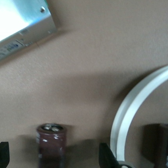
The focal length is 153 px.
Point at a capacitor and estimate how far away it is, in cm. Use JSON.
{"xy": [51, 152], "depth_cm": 13.9}
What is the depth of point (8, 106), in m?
0.17
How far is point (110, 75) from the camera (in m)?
0.15
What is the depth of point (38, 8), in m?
0.12
